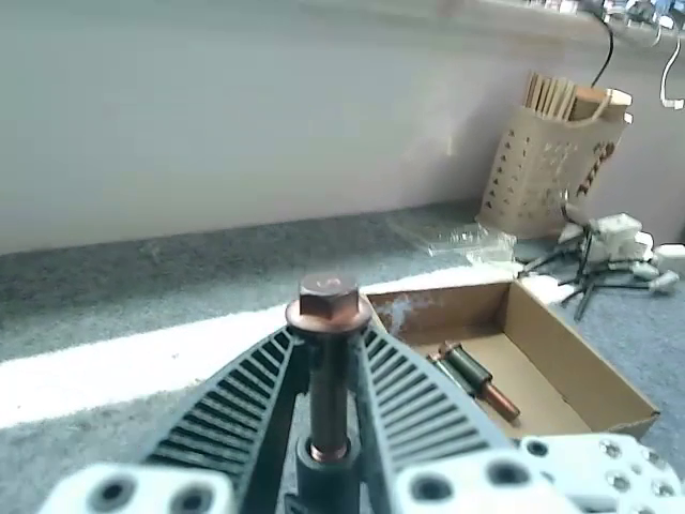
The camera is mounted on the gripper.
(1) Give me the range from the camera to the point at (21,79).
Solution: The point at (21,79) sits about 36.5 cm away.
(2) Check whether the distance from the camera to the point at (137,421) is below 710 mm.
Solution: yes
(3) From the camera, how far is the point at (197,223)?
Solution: Estimated at 49.7 cm.
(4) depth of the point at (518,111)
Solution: I'd estimate 55.2 cm.
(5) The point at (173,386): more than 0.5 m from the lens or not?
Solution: no
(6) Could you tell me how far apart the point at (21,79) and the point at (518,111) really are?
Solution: approx 48.2 cm
